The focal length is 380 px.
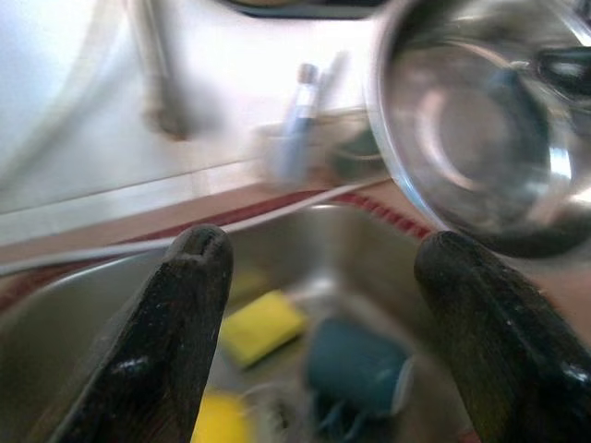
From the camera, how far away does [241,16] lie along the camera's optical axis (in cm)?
44.0

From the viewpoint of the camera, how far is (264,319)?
46.7 centimetres

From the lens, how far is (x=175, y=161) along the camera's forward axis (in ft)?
1.528

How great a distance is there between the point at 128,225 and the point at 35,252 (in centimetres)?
9.5

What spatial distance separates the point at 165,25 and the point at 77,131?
149mm

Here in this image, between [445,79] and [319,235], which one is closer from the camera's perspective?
[445,79]

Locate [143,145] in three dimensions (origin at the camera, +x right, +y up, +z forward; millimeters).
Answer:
(-183, 87, 438)

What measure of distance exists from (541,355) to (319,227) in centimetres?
42.9

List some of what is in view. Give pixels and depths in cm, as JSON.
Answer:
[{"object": "yellow sponge", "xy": [263, 325], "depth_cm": 46.1}, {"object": "teal cup", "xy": [355, 368], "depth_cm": 35.5}]

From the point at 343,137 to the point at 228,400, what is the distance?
1.042 feet

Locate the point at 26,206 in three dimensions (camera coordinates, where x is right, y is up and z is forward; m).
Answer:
(-0.294, 0.014, 0.399)

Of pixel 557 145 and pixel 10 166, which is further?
pixel 10 166

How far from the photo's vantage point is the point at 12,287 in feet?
1.115

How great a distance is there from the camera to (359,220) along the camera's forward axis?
0.463m

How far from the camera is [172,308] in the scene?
6.2cm

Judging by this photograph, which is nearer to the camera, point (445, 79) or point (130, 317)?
point (130, 317)

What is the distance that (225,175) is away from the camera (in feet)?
1.664

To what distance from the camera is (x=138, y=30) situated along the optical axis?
0.384 meters
